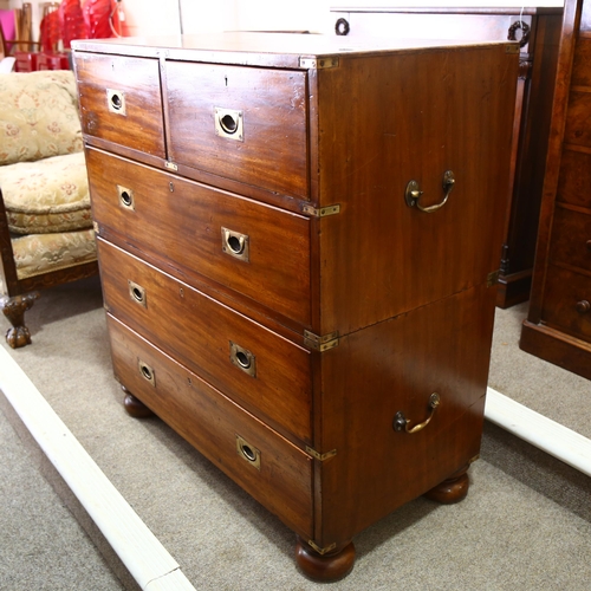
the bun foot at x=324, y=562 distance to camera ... 2.50 metres
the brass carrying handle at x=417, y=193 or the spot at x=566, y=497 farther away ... the spot at x=566, y=497
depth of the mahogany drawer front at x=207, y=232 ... 2.48 metres
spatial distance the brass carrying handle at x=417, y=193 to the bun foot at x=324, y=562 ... 0.88 metres
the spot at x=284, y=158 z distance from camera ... 2.18 metres
